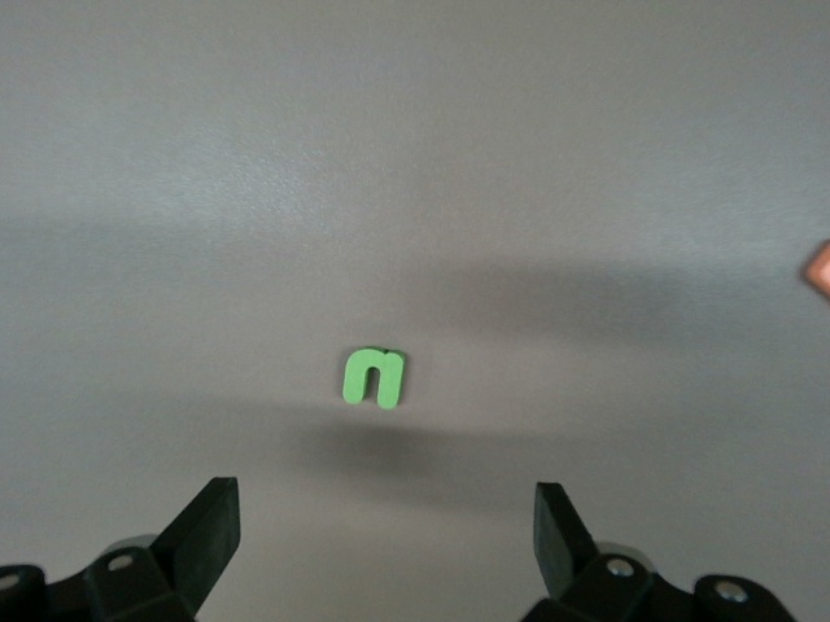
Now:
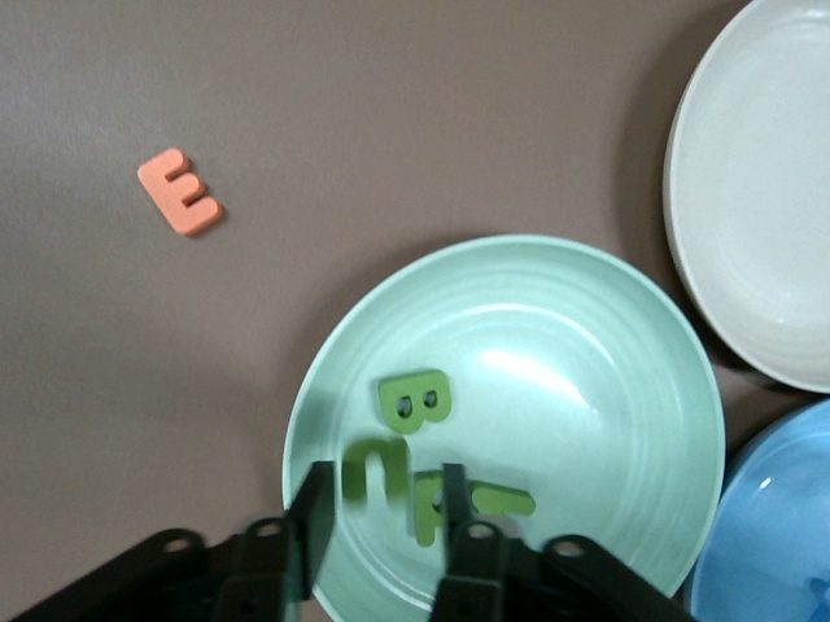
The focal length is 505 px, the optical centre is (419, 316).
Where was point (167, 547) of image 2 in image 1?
on the gripper
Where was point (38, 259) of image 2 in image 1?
[727, 382]
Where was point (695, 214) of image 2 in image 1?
out of view
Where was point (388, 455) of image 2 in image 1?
out of view
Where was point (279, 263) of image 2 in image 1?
out of view
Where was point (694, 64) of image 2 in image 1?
out of view
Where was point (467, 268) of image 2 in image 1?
out of view
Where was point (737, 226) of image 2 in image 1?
out of view
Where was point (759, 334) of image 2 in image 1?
out of view
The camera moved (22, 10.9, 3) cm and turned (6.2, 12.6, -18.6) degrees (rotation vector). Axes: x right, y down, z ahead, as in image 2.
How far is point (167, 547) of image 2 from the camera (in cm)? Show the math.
Same point in image 1: it moves with the camera, so can't triangulate
Depth by eye: about 10.7 cm
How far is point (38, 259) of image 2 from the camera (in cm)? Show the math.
Same point in image 1: (727, 382)
Lens distortion: small
Without the rotation = (727, 382) rotated by (-6.2, -12.6, 18.6) degrees = (557, 501)
Disparity in x = 557 - 38 = 519 px
Pixels from centre = 557 - 419 = 138 px
Depth = (focal length * move right - pixels from centre * move ahead) / disparity = (505 * 22 - 138 * 3) / 519 = (11110 - 414) / 519 = 10696 / 519 = 20.6 cm
